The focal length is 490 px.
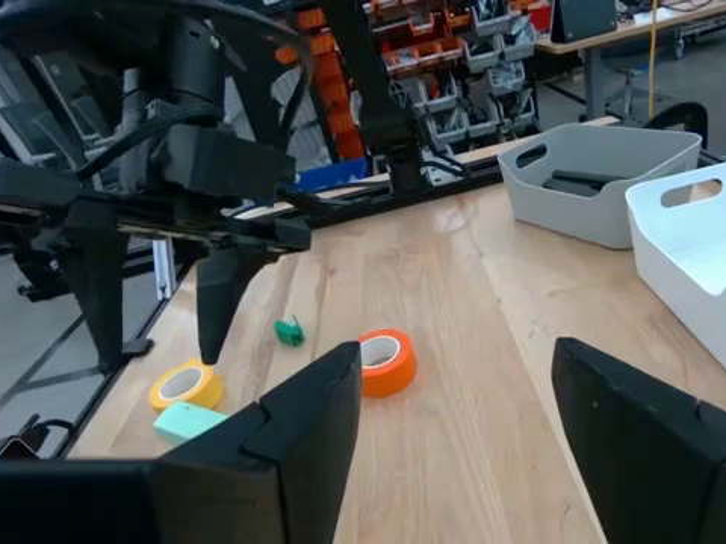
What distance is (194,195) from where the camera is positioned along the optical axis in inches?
11.17

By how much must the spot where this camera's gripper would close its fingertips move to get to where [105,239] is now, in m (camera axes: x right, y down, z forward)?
(-0.149, -0.035, 0.149)

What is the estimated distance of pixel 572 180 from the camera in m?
0.58

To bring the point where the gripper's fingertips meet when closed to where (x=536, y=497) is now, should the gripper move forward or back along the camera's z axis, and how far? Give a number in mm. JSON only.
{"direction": "forward", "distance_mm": 182}

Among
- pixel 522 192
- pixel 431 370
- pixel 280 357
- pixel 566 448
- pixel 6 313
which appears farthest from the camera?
pixel 6 313

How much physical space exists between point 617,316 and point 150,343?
20.08 inches

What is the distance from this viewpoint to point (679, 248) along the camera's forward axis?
17.54 inches

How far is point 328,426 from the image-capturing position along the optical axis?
7.8 centimetres

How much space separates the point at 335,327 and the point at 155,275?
33.8 centimetres

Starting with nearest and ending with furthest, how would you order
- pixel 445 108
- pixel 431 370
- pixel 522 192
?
pixel 431 370 < pixel 522 192 < pixel 445 108

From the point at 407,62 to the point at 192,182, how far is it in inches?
85.45

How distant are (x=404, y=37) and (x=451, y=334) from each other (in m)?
2.08

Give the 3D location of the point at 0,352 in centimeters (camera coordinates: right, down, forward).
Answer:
(-189.2, 42.6, 272.0)

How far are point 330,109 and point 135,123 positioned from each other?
2640 millimetres

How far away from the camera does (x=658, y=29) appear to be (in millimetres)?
1936

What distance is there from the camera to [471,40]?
2.12m

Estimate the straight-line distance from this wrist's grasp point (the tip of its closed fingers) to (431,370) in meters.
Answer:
0.32

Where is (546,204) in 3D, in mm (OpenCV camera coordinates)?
(212, -77, 544)

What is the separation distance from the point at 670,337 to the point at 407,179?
459 mm

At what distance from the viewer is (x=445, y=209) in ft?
2.30

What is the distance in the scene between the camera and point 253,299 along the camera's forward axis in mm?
627

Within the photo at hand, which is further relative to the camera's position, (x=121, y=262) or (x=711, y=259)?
(x=711, y=259)

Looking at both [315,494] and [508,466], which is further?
[508,466]

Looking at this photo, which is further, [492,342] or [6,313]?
[6,313]

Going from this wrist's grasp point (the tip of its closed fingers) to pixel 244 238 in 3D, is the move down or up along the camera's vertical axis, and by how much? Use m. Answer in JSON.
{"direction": "up", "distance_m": 0.040}

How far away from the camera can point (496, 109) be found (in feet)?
7.41

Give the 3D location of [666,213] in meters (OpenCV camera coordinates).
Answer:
(0.284, -0.055, 0.430)
